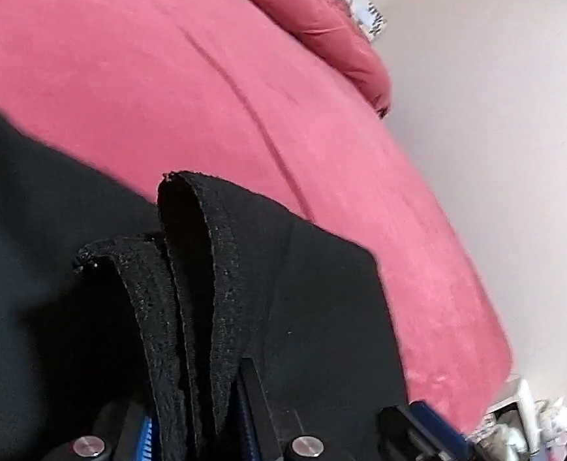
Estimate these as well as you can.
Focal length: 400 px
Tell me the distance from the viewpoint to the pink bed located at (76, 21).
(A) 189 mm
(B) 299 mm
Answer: (B) 299 mm
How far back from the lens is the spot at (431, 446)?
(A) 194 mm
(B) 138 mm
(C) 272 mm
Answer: (A) 194 mm
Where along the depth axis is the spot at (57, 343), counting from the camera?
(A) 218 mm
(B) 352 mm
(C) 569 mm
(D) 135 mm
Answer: (D) 135 mm
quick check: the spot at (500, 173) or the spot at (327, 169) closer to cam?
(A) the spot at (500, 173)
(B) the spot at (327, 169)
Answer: (B) the spot at (327, 169)
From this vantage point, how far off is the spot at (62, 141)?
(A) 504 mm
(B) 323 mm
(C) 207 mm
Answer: (C) 207 mm
